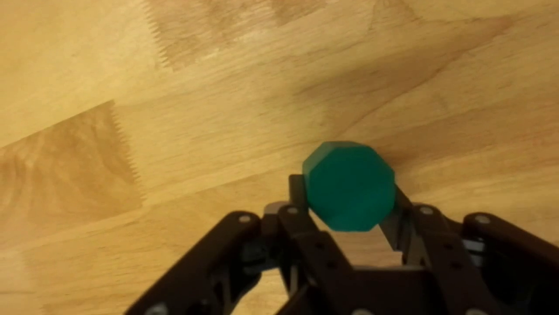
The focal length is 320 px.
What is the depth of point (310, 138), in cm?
18.7
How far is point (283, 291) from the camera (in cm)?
20.6
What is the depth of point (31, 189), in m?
0.25
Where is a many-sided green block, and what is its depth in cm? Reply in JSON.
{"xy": [348, 173], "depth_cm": 14.0}
